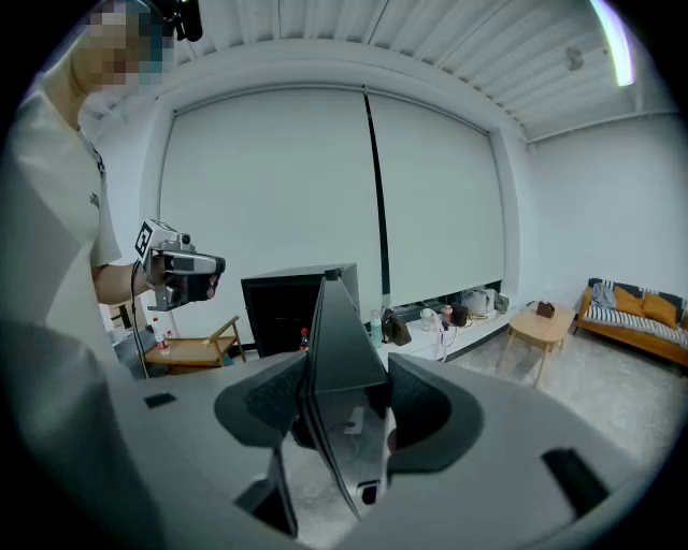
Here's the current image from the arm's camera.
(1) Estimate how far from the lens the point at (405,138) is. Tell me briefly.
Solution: The point at (405,138) sits 114.3cm from the camera.
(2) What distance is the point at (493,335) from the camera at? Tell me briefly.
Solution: The point at (493,335) is at a depth of 152.7cm.
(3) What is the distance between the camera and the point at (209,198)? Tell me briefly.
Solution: Measured from the camera, the point at (209,198) is 90.6cm away.
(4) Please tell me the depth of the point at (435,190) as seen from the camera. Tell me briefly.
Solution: Measured from the camera, the point at (435,190) is 127.3cm away.
